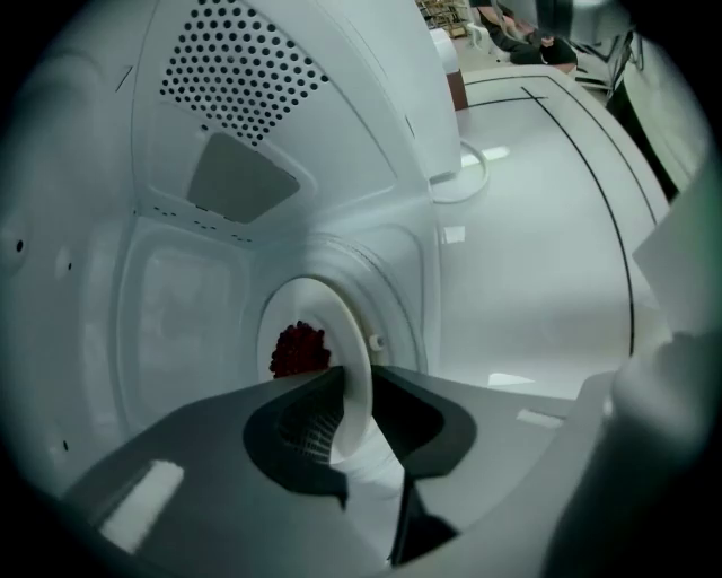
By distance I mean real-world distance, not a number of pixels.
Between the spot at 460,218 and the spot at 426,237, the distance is 0.066 m.
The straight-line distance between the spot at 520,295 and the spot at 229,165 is 0.230 m.
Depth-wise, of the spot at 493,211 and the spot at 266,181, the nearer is the spot at 266,181.
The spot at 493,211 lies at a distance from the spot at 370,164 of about 0.124 m.
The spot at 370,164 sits 0.089 m from the camera.
